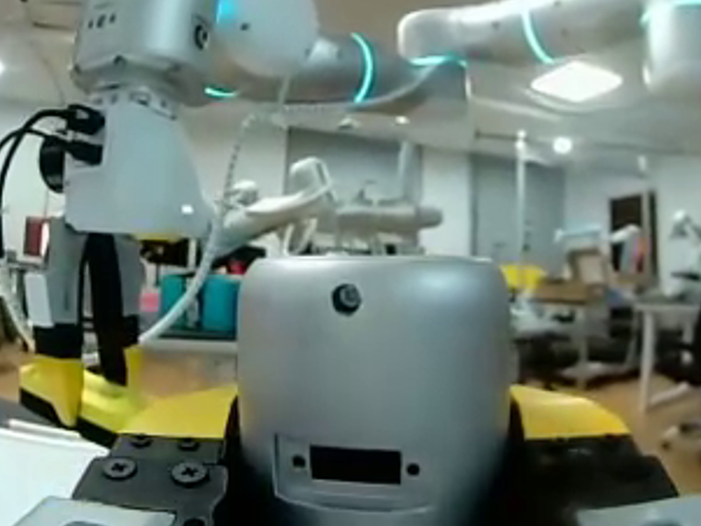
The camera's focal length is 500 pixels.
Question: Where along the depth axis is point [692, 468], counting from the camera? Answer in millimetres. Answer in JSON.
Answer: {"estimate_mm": 1750}

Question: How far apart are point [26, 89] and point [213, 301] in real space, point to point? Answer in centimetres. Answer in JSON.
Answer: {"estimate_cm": 439}

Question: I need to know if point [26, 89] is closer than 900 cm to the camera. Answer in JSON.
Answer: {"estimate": true}

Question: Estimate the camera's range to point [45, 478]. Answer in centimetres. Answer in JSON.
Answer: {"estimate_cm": 32}

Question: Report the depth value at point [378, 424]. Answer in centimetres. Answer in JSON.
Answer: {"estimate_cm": 7}

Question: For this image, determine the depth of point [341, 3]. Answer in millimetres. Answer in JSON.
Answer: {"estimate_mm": 2872}

